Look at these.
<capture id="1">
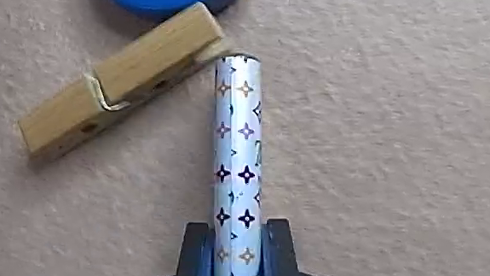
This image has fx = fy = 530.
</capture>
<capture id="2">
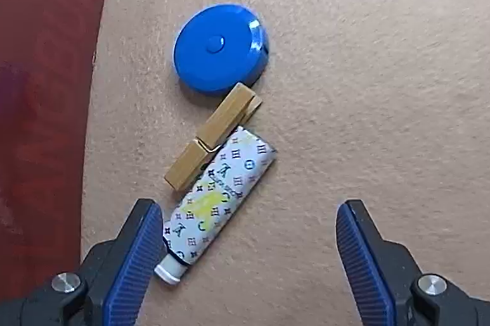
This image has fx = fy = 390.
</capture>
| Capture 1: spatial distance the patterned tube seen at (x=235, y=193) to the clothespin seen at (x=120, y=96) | 3.9 centimetres |
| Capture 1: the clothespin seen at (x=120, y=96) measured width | 1.5 centimetres |
